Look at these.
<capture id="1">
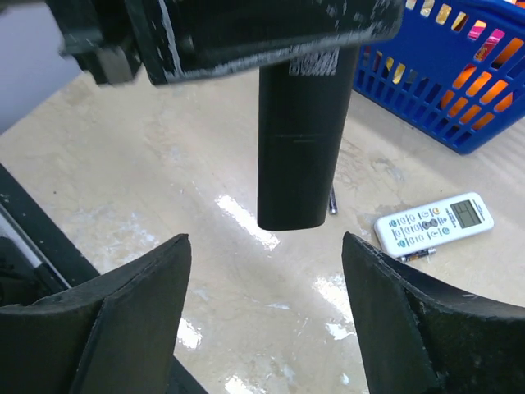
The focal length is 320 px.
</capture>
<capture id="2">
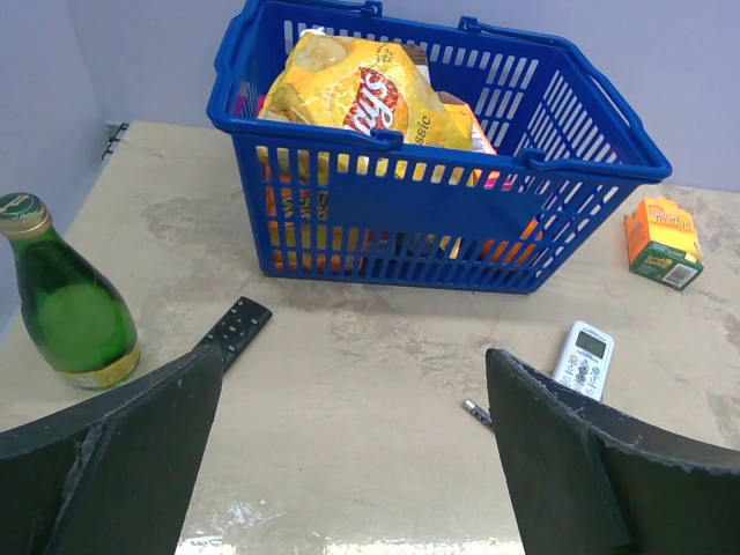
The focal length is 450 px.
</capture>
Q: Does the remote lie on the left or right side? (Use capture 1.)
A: right
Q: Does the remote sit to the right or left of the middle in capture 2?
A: left
